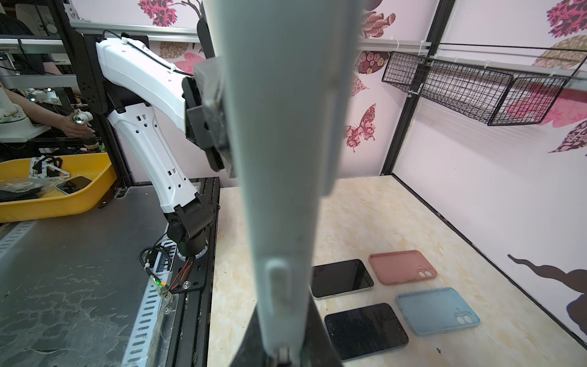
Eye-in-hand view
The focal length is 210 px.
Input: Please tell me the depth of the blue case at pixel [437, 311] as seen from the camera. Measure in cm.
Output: 43.2
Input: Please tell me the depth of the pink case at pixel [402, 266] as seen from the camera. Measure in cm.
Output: 51.3
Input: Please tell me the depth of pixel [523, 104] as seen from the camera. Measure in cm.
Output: 48.7
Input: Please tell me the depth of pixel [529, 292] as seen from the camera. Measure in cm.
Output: 49.4
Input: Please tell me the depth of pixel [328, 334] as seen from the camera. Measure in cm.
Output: 38.1
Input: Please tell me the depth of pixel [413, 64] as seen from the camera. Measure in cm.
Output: 70.8
